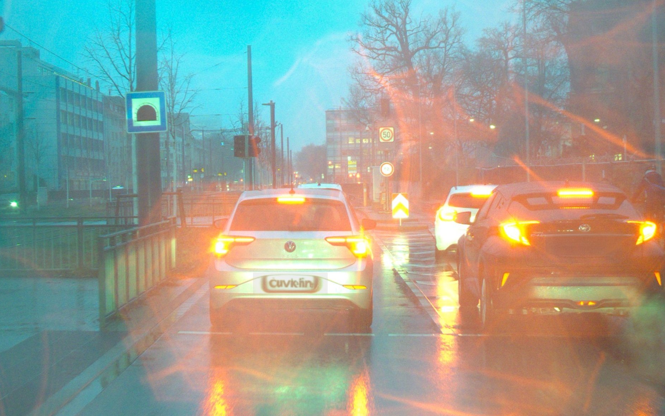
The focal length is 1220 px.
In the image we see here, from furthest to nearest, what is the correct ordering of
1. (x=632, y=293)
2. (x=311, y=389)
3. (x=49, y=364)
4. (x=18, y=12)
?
(x=18, y=12), (x=311, y=389), (x=632, y=293), (x=49, y=364)

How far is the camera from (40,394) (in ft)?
28.1

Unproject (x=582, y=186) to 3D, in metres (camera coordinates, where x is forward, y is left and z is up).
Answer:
(11.34, -2.33, 0.20)

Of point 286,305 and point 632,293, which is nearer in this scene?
point 632,293

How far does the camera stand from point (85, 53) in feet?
58.1

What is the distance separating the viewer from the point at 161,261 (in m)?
16.2

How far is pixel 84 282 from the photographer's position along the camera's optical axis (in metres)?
18.0

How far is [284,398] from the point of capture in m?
12.0

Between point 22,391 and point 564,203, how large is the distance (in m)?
5.30

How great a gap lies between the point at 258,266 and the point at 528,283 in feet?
8.70

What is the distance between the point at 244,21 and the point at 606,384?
28.8ft

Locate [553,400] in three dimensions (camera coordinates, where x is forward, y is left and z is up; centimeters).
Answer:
(1119, -202, -175)

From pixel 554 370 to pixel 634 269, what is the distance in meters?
1.19

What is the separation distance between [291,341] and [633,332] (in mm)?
3240

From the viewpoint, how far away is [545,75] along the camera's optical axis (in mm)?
11300

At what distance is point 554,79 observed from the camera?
1131 cm

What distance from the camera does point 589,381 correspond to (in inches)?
442

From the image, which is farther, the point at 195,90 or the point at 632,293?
the point at 195,90

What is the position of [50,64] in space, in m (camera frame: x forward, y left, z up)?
(17.64, 4.08, 2.06)

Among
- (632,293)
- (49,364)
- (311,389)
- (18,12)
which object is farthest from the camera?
(18,12)

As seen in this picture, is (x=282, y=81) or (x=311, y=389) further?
(x=282, y=81)

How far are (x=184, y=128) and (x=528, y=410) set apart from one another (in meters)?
8.28

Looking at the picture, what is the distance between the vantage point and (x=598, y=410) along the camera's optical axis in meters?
11.2
